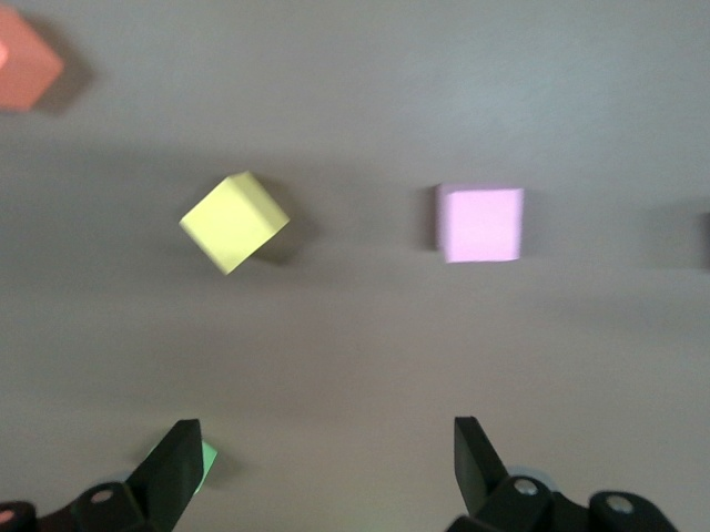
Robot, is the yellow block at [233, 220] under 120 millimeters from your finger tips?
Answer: Nope
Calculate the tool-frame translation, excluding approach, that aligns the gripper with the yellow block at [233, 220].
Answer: 93 millimeters to the left, 76 millimeters up
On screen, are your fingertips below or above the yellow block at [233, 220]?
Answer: Below
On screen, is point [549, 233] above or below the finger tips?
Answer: Above
